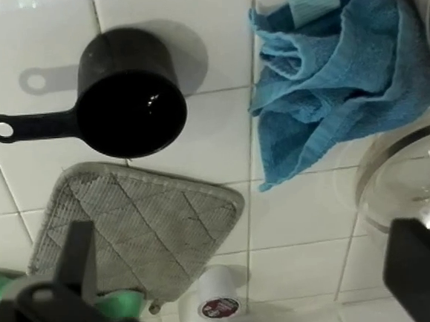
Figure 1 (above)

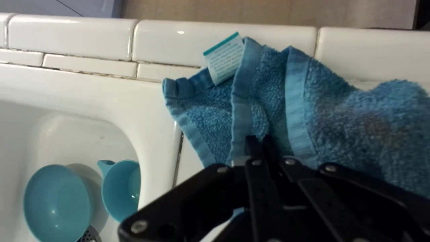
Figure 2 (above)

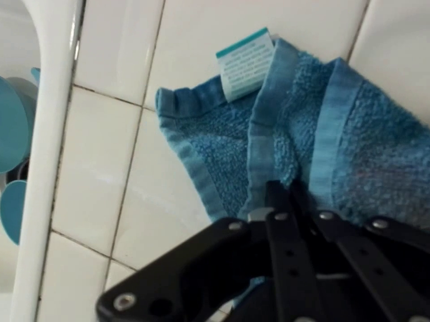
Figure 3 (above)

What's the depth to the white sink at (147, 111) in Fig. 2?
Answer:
It's about 8.5 inches away.
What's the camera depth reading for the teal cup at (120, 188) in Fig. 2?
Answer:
Somewhere near 15.2 inches.
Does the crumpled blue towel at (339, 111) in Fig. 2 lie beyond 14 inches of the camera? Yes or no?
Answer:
no
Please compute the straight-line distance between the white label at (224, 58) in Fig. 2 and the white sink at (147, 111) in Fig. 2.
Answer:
Best guess: 3.3 inches.
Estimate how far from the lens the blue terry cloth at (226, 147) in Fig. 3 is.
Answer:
It's roughly 6.8 inches from the lens.
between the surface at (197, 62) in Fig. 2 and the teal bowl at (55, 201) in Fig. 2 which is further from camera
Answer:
The teal bowl at (55, 201) in Fig. 2 is farther.
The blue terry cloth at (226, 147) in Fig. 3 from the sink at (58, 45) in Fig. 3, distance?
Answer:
About 5.6 inches.
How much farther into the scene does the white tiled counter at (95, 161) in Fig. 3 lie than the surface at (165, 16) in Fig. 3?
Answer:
1.4 inches behind.
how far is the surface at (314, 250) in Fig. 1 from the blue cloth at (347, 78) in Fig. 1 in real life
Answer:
Roughly 11.6 inches.
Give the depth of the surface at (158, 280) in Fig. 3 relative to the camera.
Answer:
Depth: 3.7 inches.
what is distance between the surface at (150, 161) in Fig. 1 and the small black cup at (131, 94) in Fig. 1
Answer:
roughly 4.3 inches
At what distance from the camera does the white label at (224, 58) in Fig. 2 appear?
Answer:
Roughly 7.2 inches from the viewpoint.
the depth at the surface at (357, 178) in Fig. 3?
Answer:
Around 5.7 inches.
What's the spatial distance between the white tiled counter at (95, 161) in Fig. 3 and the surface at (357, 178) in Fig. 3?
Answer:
It comes to 6.7 inches.
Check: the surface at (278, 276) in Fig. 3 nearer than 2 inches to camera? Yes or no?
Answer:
no
